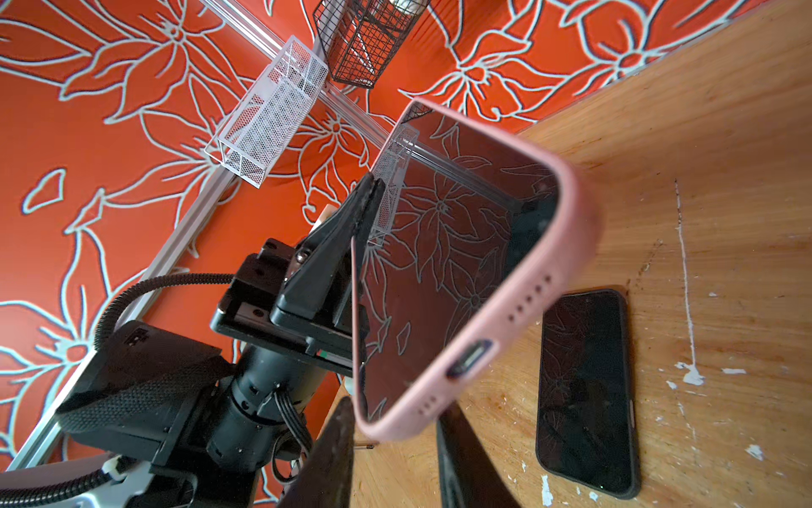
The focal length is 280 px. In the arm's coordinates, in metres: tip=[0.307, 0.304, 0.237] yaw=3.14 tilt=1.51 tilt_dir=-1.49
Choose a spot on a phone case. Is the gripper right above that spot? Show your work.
Phone case: at (632, 491)
Going straight down, the gripper lands: below the image
Offset right in the image ≈ -0.015 m
Offset up in the image ≈ 0.028 m
Image right, in the arm's axes = (cos(yaw), sin(yaw)) = (cos(3.14), sin(3.14)) = (-1.000, 0.002)
Image up, in the arm's axes = (-sin(yaw), cos(yaw)) = (-0.002, -1.000)
Move = offset right × image right + offset up × image up = -0.015 × (-1.000, 0.002) + 0.028 × (-0.002, -1.000) = (0.015, -0.028) m
Goal = tip + move = (0.307, 0.304) + (0.015, -0.028) = (0.322, 0.276) m
Distance to move = √(0.015² + (-0.028)²) = 0.032 m
Lined up (within 0.02 m)? 0.032 ≥ 0.02, so no
